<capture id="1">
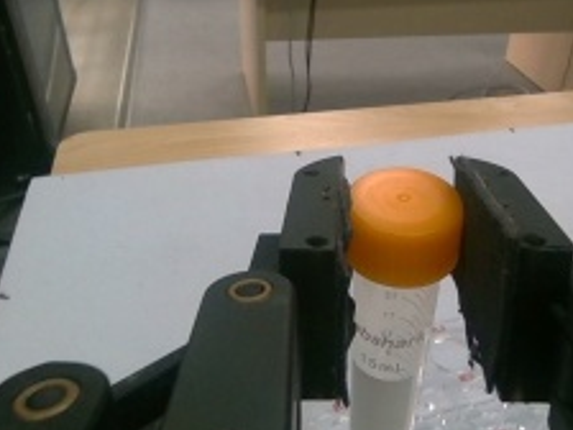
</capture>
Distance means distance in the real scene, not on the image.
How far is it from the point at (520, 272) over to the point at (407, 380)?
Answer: 3.6 centimeters.
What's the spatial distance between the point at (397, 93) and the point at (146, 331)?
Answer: 187.4 centimeters.
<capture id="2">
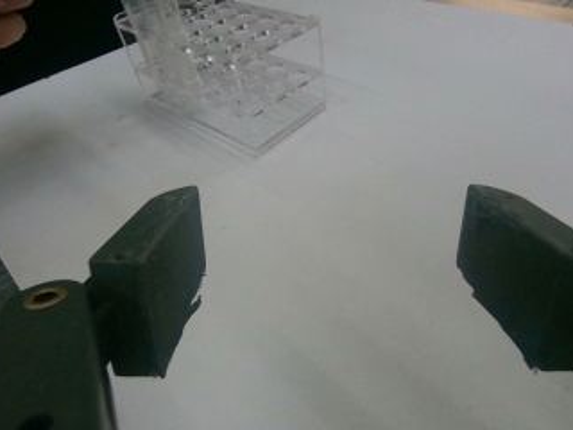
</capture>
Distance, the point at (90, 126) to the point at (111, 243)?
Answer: 32.0 centimeters.
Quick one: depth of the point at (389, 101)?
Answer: 31.6 centimeters.
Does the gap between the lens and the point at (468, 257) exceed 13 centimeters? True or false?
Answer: False.
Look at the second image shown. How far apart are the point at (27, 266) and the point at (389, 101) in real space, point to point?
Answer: 28.2 centimeters.
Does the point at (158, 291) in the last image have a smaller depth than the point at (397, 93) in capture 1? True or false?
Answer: True.
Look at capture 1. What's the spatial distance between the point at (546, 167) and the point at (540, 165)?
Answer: 0.5 centimeters.
